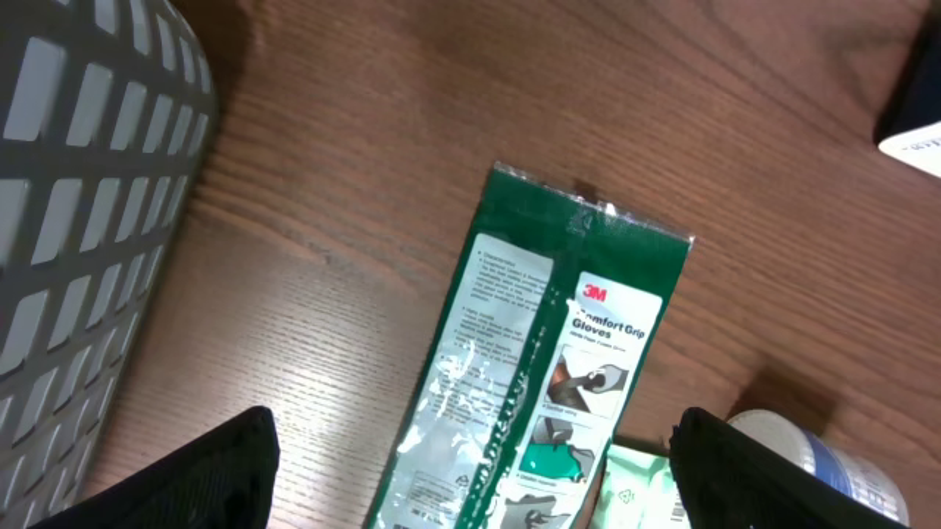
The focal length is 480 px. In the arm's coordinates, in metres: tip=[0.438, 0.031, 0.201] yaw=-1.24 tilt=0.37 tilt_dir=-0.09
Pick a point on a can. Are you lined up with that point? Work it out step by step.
Can: at (844, 470)
Spot straight below the gripper: (421, 279)
Gap right in the picture ≈ 0.250 m
Gap up in the picture ≈ -0.111 m
Picture right, in the arm's axes = (cos(yaw), sin(yaw)) = (cos(-1.24), sin(-1.24)) = (0.325, -0.946)
Picture up, in the arm's axes = (-sin(yaw), cos(yaw)) = (0.946, 0.325)
Move = gap right · picture right + gap up · picture up = 0.250 · (0.325, -0.946) + (-0.111) · (0.946, 0.325) = (-0.024, -0.273) m
Target = tip + move = (0.438, 0.031) + (-0.024, -0.273) = (0.414, -0.242) m
Length of the move = √((-0.024)² + (-0.273)²) = 0.274 m
Lined up (within 0.02 m)? 0.274 ≥ 0.02, so no
